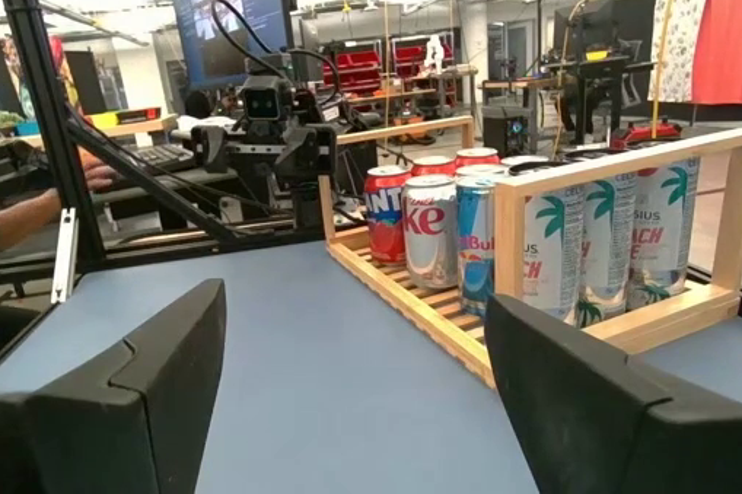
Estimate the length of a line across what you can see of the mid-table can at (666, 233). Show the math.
True size ≈ 5.2 cm
Opposite edges: (632, 230), (690, 236)
Apparent size = √((690 − 632)² + (236 − 230)²) = 58 px
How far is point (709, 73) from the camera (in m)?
5.034
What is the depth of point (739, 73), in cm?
482.5
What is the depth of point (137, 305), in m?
0.601
